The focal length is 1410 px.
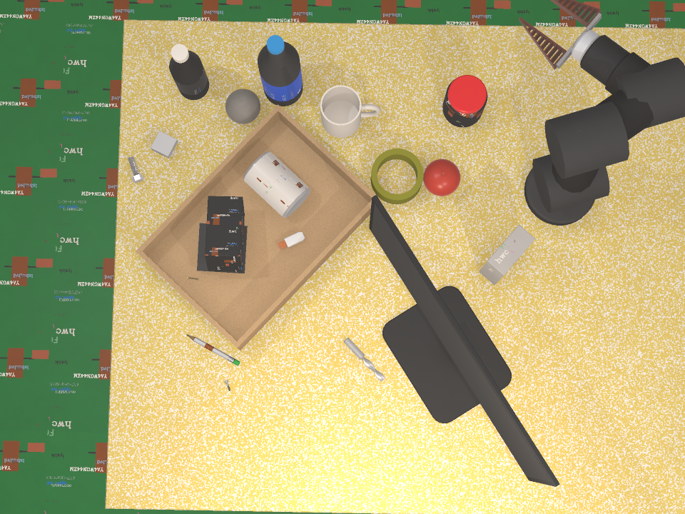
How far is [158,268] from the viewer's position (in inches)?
102.18

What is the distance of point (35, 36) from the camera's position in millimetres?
3639

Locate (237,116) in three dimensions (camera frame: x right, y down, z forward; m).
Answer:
(-0.197, -0.264, 2.652)

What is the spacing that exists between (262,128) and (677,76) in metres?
0.770

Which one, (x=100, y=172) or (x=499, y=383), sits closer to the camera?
(x=499, y=383)

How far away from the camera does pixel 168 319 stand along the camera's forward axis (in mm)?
2658

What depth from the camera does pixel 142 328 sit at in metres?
2.656

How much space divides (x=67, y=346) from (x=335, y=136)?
116.9 centimetres

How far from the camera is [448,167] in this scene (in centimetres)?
263.1

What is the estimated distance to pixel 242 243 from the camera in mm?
2602

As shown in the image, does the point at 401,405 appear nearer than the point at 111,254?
Yes

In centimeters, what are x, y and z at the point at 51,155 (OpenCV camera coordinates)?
(-74.2, -25.9, 359.9)

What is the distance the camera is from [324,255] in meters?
2.597

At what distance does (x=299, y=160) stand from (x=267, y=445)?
0.542 metres

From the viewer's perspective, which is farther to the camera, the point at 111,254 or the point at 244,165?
the point at 111,254

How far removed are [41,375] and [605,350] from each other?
1531 mm

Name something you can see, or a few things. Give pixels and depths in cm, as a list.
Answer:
- bolt (135,170): 268.1 cm
- pencil (215,350): 264.2 cm

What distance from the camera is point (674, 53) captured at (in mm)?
2720
